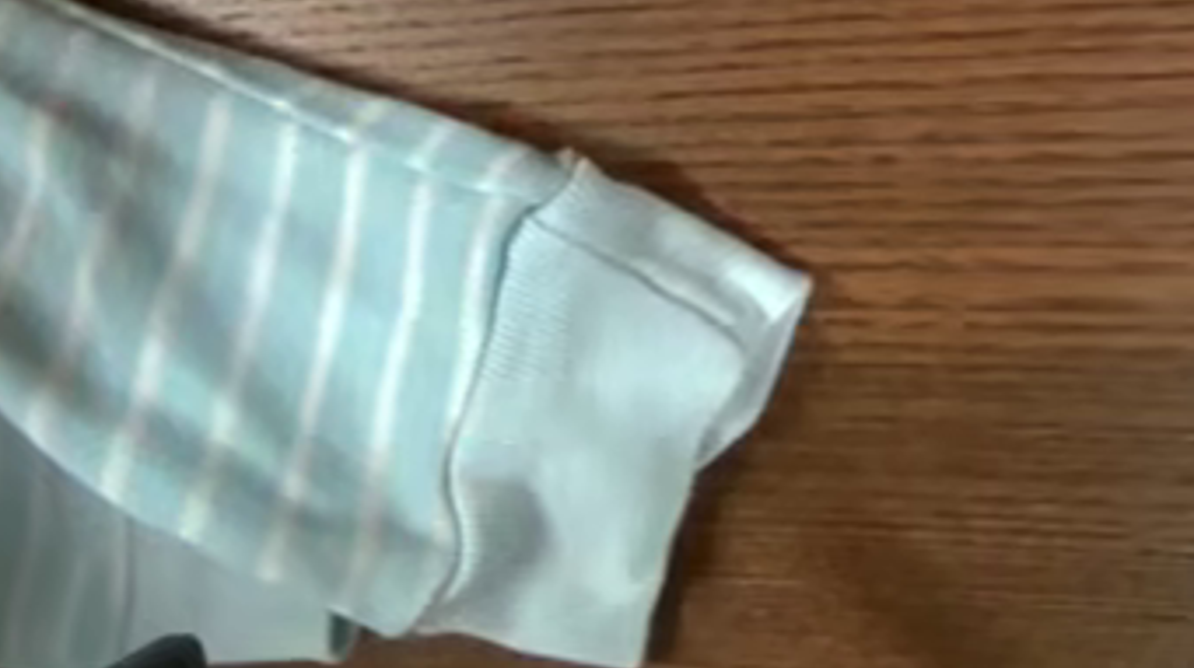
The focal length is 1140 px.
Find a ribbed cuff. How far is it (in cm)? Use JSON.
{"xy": [649, 313], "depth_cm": 15.6}
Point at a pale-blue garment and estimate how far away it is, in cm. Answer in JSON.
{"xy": [145, 347], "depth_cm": 16.7}
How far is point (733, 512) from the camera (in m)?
0.162
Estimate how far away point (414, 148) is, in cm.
15.7
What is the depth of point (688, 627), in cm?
16.6
